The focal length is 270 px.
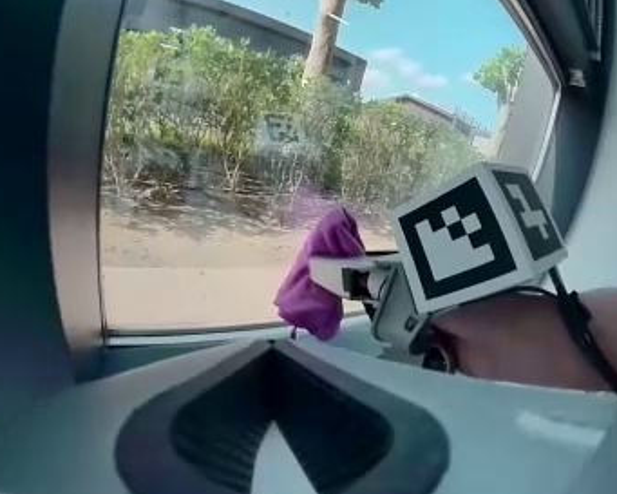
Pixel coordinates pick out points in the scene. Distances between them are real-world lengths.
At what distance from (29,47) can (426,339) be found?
251mm

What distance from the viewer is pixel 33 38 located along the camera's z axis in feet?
0.174

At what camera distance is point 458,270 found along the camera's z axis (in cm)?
13.7

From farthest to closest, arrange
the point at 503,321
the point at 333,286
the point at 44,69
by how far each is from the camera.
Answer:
the point at 333,286 → the point at 503,321 → the point at 44,69

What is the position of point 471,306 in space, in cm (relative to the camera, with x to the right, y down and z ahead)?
(9.5, 3.6, 15.3)

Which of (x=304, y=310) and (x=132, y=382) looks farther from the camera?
(x=304, y=310)

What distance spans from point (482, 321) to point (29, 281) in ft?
0.745

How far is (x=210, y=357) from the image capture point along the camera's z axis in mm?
91

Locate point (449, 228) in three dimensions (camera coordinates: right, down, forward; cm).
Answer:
(7.5, -0.8, 14.1)

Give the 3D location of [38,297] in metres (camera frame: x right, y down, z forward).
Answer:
(-0.113, 0.026, 0.084)

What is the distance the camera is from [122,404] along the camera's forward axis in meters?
0.057

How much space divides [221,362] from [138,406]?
3.2 cm

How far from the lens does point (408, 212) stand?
159mm

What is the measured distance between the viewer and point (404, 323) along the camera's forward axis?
0.167 m

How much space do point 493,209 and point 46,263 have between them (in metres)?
0.201

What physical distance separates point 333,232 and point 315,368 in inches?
6.77

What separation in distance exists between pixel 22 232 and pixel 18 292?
1.23 inches

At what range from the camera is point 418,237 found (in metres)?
0.153

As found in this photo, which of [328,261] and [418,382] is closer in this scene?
[418,382]

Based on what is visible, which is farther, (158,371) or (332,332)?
(332,332)

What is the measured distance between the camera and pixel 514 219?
12.2 cm

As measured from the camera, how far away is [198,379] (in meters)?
0.075

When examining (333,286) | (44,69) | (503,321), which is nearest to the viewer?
(44,69)
